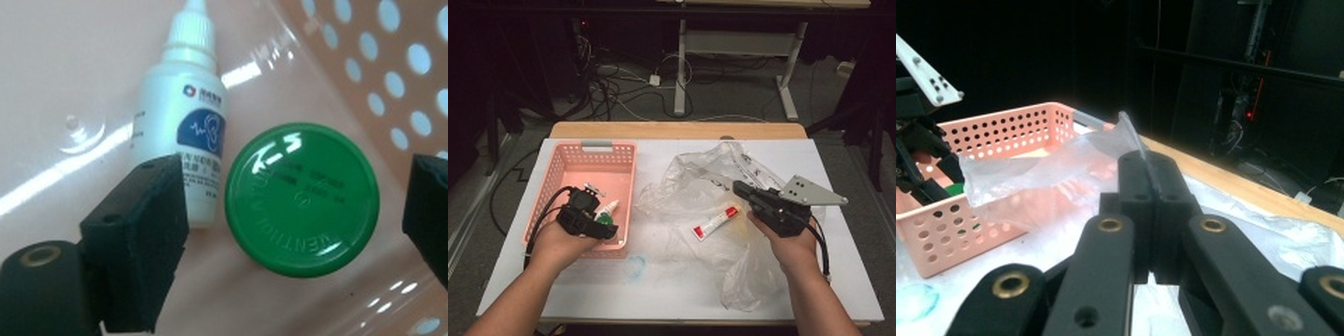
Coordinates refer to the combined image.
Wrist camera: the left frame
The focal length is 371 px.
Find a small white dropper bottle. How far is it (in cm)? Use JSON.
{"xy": [186, 106], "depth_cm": 11.8}
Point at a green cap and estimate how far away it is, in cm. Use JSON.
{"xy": [302, 200], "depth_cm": 9.5}
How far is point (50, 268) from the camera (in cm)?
6.3
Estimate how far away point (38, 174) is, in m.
0.140
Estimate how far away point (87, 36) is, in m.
0.147
